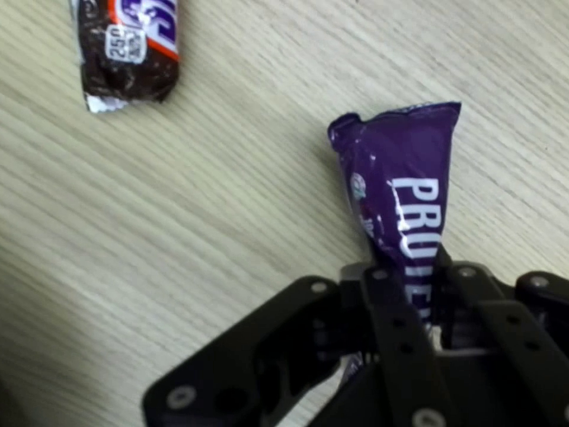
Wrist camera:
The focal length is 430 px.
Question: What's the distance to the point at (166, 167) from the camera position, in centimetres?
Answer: 17.8 centimetres

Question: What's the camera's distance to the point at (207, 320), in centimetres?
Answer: 19.0 centimetres

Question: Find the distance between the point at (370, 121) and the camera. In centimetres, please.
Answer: 14.0 centimetres

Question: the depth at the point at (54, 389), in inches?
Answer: 7.7 inches

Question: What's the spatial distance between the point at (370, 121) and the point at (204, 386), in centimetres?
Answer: 9.4 centimetres

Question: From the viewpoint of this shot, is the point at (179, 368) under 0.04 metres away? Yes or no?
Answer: No

